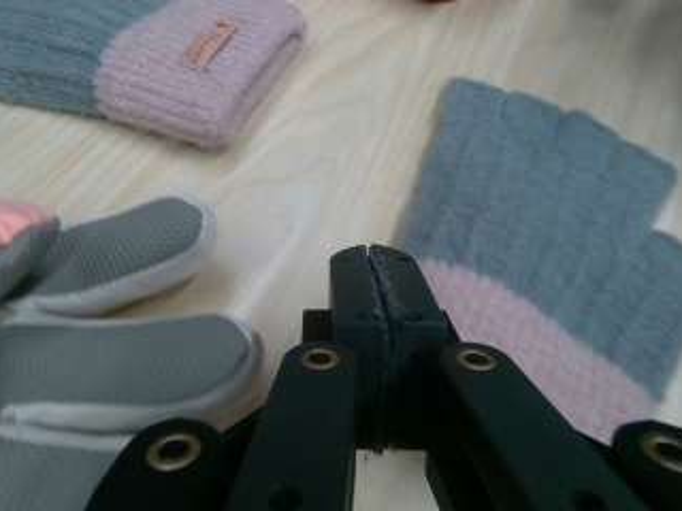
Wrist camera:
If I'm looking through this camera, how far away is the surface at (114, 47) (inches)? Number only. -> 6.8
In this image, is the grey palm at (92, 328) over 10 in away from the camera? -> no
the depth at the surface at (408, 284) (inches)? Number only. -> 3.5
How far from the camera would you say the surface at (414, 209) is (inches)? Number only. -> 6.6
